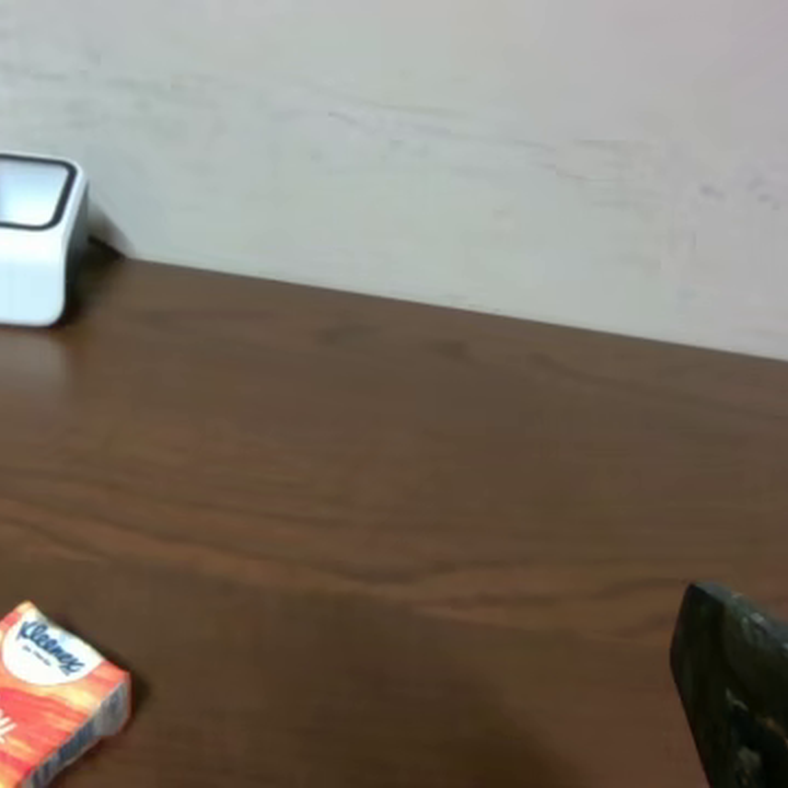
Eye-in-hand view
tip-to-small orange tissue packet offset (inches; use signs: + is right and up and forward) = [-3.3, -4.3, 3.6]
